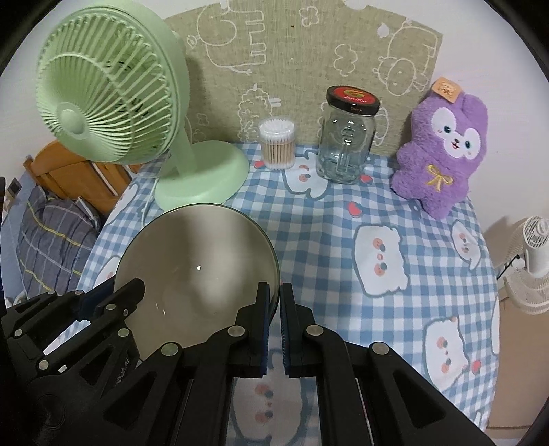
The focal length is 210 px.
Operator: What does the cotton-swab tub at (x=277, y=144) measure across? I need it in centimetres.
Robot: 5 centimeters.
Operator: What distance separates the purple plush toy at (x=443, y=154) from the camera? I need it in centimetres.
Robot: 21 centimeters.
Operator: Let me know the depth of the cotton-swab tub at (x=277, y=144). I need it in centimetres.
Robot: 29 centimeters.
